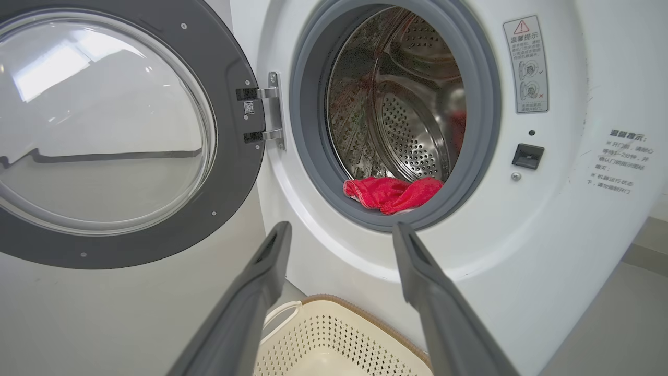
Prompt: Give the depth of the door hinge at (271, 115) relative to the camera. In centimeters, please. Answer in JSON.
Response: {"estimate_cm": 49.2}

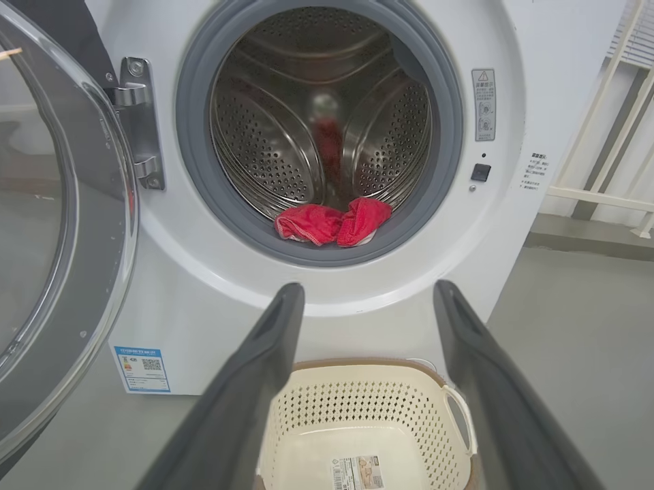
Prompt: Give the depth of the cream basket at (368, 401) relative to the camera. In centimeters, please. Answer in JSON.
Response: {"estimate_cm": 58.8}

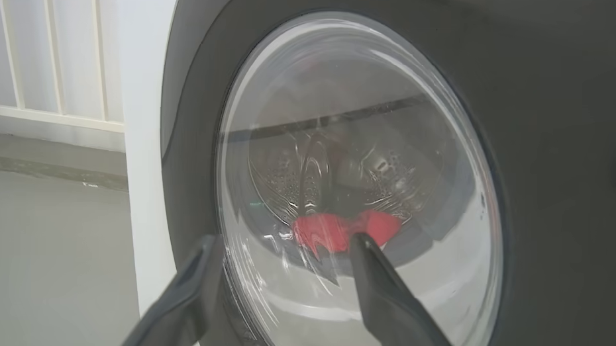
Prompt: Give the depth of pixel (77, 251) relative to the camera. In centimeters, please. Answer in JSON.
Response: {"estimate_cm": 85.7}

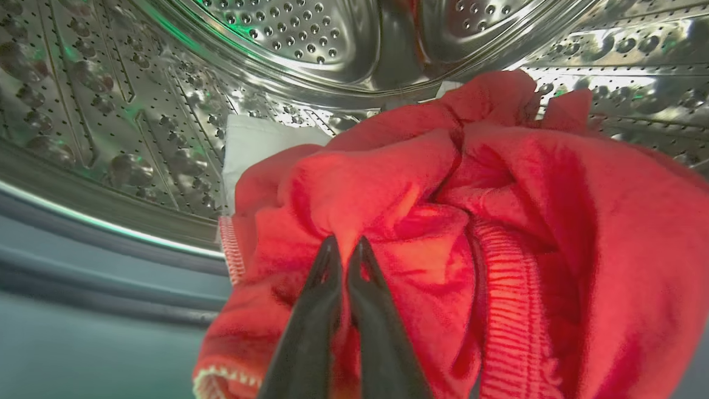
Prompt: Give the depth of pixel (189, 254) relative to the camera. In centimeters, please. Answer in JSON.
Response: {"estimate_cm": 13.7}

